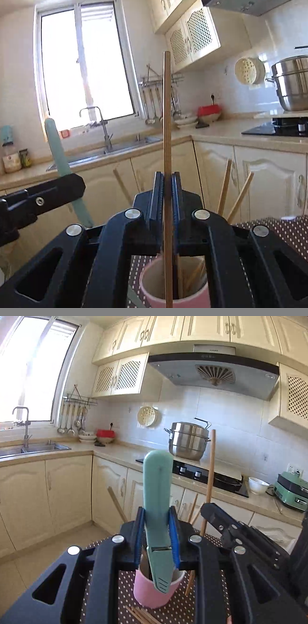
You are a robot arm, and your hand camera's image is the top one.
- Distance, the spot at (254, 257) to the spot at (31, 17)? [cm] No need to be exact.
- approximately 217 cm
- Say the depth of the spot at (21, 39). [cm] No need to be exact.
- approximately 122 cm
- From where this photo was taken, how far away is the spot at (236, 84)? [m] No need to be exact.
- approximately 1.42 m
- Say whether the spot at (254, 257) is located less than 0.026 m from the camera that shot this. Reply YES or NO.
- NO
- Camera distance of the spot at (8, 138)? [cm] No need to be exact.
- approximately 125 cm
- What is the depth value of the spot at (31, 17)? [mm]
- approximately 1204 mm
